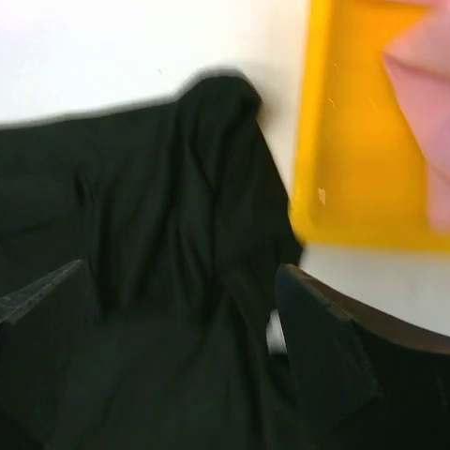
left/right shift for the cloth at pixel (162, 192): left 1.8 centimetres
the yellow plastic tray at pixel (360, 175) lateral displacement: right 12.3 centimetres
